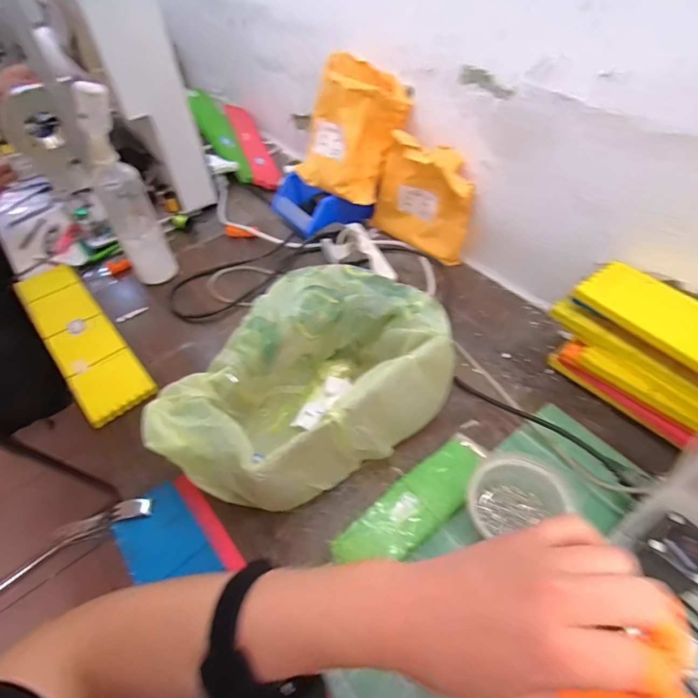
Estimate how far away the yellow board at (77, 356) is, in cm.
64.0
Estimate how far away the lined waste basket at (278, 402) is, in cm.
48.2
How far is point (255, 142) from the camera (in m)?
0.96
